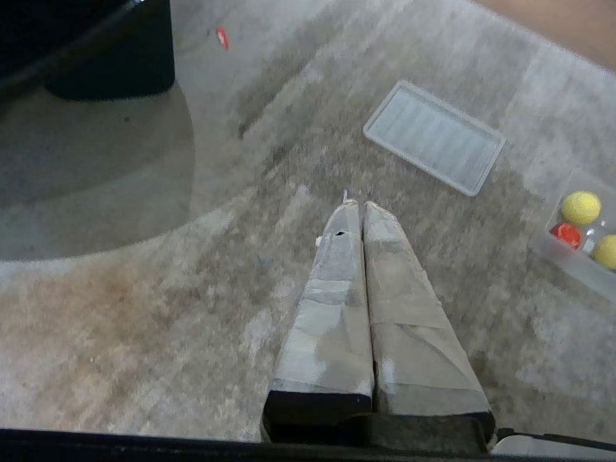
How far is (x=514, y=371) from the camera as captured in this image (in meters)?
0.697

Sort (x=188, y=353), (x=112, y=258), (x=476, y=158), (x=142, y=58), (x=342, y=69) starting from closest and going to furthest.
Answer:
1. (x=188, y=353)
2. (x=112, y=258)
3. (x=142, y=58)
4. (x=476, y=158)
5. (x=342, y=69)

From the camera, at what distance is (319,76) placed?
93.7 centimetres

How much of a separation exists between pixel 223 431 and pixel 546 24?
123.8 cm

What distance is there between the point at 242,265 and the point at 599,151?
830mm

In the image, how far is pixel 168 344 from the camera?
0.675 metres

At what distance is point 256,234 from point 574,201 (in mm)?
616

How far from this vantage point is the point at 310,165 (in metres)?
0.836

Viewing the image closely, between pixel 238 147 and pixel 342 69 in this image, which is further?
pixel 342 69

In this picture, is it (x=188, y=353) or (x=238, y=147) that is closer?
(x=188, y=353)

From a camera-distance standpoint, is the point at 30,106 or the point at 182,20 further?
the point at 182,20

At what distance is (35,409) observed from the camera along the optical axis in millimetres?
624

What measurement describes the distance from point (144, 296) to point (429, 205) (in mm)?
554

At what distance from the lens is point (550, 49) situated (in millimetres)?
1045

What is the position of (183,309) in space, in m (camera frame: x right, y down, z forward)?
(-0.208, 0.132, 0.700)

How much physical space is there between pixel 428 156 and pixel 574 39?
60.5 centimetres

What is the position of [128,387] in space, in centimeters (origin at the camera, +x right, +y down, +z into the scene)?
(-27.8, 24.3, 64.4)

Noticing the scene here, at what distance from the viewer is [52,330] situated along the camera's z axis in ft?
2.207

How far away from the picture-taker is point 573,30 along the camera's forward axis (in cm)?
108.9

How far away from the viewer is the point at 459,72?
98.0 centimetres

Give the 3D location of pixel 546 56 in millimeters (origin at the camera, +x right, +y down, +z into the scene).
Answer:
(603, -442, 1032)

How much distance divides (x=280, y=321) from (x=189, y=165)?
1.158 ft

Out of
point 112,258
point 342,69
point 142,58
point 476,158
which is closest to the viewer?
point 112,258
